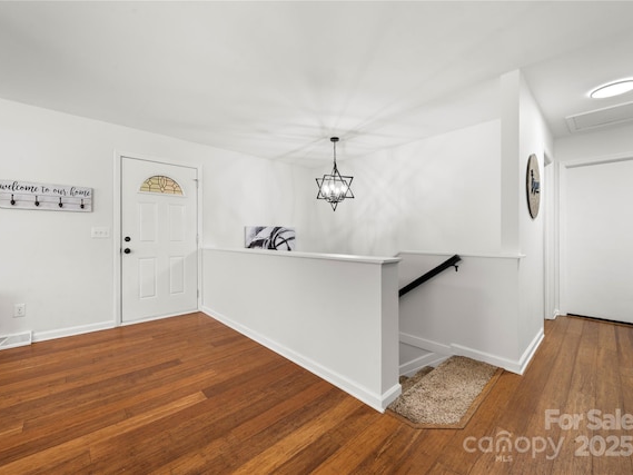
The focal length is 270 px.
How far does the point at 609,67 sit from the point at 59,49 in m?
4.33

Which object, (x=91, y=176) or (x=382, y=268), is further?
(x=91, y=176)

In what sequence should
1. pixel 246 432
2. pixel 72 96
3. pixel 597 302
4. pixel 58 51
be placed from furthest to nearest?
1. pixel 597 302
2. pixel 72 96
3. pixel 58 51
4. pixel 246 432

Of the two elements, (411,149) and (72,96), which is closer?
(72,96)

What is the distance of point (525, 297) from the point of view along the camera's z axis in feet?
8.17

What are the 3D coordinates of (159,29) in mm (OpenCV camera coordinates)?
(-1058, -1393, 1757)

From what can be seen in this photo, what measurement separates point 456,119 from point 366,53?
5.87 ft

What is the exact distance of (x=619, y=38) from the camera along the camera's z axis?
79.5 inches

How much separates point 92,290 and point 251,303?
1912 millimetres

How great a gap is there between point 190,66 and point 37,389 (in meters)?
2.71

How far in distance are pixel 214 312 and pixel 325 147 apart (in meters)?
2.98

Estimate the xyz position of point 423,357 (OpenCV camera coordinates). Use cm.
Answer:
(110, 125, 288)

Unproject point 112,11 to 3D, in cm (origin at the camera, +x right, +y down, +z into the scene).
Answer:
(-126, -139, 160)

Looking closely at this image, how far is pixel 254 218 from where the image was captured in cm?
463

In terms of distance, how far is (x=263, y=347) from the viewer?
2.66 meters

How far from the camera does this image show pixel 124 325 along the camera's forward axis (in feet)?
10.5

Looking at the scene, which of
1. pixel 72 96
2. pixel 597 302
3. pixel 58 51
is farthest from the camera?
pixel 597 302

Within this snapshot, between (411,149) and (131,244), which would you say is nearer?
(131,244)

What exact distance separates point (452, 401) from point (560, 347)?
1804mm

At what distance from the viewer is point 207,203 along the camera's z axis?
13.1 ft

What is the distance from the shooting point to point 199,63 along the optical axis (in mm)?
2124

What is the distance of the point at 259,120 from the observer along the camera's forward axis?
3.22m

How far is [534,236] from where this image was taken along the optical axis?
2912mm
